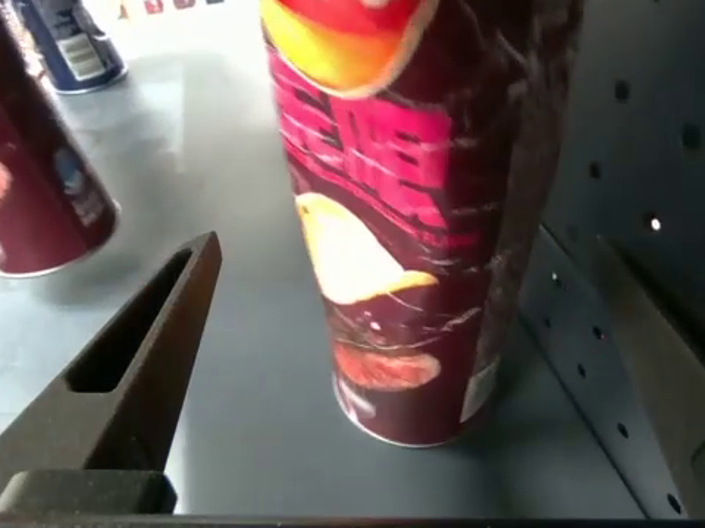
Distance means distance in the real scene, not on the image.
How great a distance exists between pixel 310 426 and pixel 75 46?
39.2 centimetres

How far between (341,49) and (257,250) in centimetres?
20.7

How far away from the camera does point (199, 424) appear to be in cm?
21.1

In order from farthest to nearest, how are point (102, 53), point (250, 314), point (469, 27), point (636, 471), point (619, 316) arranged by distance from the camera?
point (102, 53), point (250, 314), point (636, 471), point (619, 316), point (469, 27)

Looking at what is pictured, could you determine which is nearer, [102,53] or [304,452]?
[304,452]

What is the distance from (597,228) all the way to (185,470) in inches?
7.14

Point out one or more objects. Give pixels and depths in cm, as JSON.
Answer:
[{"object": "standing can", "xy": [404, 220], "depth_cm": 10.8}]

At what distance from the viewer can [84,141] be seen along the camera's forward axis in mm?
381

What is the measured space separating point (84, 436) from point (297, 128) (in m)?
0.07

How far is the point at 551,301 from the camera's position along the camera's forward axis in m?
0.19

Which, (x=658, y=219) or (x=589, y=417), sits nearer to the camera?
(x=658, y=219)

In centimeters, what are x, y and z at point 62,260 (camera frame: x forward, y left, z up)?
(24.7, 14.6, 0.2)

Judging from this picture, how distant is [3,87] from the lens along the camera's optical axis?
20.1cm

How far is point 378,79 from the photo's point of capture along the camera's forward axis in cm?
8.4

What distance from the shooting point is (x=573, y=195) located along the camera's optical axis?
6.11 inches

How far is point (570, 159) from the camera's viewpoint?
0.496 ft

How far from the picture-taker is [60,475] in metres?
0.06

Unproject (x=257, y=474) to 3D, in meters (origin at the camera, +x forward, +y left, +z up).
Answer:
(0.194, 0.038, -0.085)
